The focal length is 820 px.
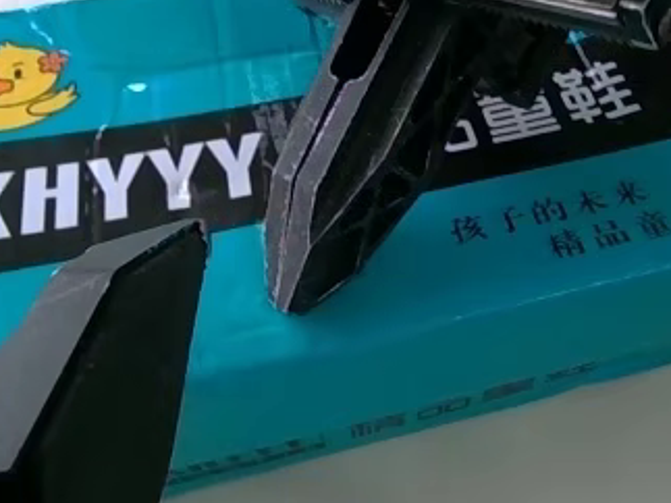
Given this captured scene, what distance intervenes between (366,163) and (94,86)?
0.097 metres

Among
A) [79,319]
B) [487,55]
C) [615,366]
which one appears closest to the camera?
[79,319]

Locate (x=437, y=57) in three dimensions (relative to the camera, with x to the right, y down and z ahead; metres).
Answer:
(0.021, -0.040, 0.166)

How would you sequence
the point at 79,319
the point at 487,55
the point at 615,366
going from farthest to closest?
1. the point at 615,366
2. the point at 487,55
3. the point at 79,319

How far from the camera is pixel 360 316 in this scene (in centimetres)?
18.3

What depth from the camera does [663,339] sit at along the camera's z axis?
214 mm

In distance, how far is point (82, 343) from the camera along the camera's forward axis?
0.072 m

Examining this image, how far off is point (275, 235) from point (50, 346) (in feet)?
0.373

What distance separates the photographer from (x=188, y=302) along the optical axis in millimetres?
99

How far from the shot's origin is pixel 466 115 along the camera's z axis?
0.215 meters

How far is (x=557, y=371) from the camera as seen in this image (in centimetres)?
21.5

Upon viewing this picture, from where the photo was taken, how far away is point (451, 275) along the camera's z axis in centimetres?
18.8

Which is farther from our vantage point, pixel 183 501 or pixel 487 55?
pixel 183 501

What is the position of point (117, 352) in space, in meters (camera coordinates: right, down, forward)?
(-0.019, 0.009, 0.077)

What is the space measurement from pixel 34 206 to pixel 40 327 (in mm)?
143

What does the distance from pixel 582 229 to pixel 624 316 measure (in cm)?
2.5

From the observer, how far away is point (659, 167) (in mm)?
200

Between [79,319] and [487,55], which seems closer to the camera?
[79,319]

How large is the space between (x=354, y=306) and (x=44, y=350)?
11.6 centimetres

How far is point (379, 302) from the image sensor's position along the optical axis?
0.185m

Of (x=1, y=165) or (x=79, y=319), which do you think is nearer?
(x=79, y=319)

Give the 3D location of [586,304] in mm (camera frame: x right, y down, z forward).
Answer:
(59, 12, 189)
